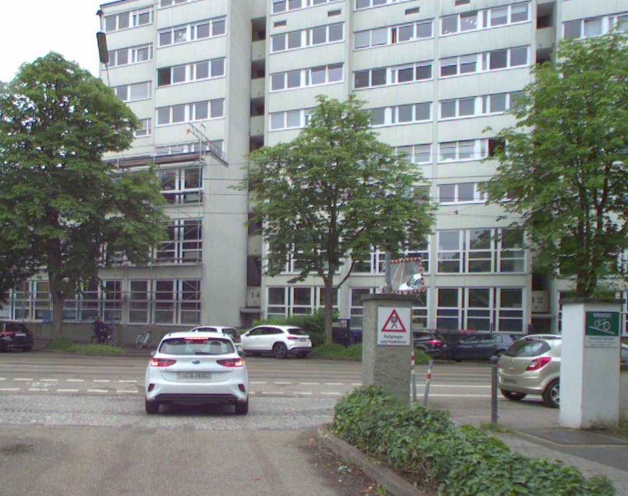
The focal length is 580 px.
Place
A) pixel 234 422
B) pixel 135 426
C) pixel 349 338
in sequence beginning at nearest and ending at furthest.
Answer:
pixel 135 426 < pixel 234 422 < pixel 349 338

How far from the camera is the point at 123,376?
613 inches

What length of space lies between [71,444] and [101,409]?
339 centimetres

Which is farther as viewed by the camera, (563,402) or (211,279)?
(211,279)

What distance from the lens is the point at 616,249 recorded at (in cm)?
3540

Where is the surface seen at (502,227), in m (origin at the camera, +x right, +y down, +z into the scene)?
(11.16, -1.04, 41.00)

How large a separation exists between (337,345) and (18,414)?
22213mm

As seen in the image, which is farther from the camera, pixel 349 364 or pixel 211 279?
pixel 211 279

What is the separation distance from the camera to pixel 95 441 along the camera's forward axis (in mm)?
6643

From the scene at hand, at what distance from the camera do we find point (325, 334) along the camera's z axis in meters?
30.0

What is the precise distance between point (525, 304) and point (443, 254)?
5658 millimetres

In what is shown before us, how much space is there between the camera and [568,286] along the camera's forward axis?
43.5 m

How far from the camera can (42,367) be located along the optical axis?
1706cm

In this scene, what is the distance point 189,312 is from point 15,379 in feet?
70.4

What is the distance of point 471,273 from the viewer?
4088 cm

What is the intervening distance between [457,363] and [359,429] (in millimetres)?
22578

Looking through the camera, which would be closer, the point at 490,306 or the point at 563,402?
the point at 563,402

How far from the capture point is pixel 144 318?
117 ft

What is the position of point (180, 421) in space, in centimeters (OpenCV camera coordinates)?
(-208, 266, 868)

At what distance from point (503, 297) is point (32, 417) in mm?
40199

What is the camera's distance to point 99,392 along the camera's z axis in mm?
12619

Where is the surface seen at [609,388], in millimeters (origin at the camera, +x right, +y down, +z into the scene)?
(4054, 2041, 9449)

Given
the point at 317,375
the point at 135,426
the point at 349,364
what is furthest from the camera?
the point at 349,364
